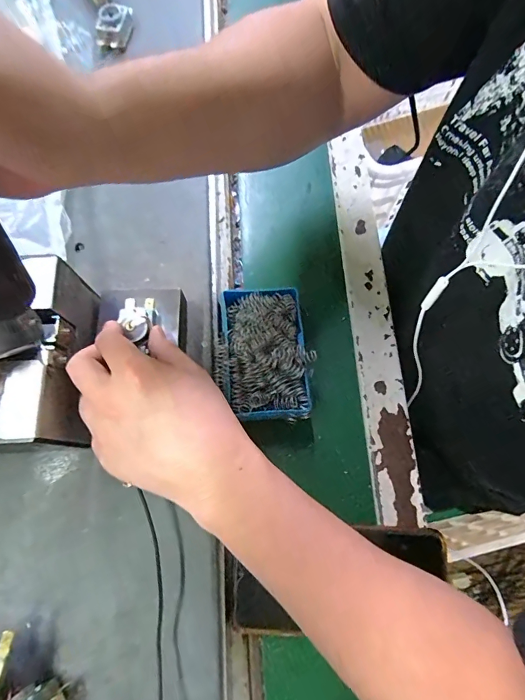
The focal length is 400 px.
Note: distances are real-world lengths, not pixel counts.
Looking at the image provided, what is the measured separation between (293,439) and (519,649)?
195 millimetres

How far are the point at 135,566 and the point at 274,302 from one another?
9.16 inches

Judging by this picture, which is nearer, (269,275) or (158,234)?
(158,234)

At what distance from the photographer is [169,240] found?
1.205 ft

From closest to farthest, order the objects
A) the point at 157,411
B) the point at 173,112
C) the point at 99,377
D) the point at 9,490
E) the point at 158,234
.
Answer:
the point at 173,112, the point at 157,411, the point at 99,377, the point at 9,490, the point at 158,234

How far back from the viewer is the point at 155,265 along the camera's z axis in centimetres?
36.0

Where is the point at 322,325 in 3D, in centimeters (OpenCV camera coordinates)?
(5.8, -2.4, 38.5)

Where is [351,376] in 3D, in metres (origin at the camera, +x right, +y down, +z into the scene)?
(0.082, 0.024, 0.363)

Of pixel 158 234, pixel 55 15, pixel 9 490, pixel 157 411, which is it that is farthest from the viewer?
pixel 55 15

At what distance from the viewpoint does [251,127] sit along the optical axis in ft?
0.826

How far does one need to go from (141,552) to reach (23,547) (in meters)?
0.090

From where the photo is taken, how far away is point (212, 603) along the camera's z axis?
28.3 centimetres

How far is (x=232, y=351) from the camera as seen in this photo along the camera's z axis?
33.0cm

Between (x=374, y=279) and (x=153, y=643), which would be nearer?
(x=153, y=643)

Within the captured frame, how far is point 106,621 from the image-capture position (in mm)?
277

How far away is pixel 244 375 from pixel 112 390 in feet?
0.376

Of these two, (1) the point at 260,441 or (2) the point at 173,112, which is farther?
(1) the point at 260,441

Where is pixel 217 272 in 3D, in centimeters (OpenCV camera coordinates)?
(-4.4, -7.6, 39.2)

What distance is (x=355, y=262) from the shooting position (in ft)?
1.300

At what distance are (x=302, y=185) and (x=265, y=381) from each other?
0.233 metres

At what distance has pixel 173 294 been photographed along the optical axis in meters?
0.326

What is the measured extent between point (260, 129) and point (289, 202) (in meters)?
0.172

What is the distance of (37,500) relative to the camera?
0.994ft
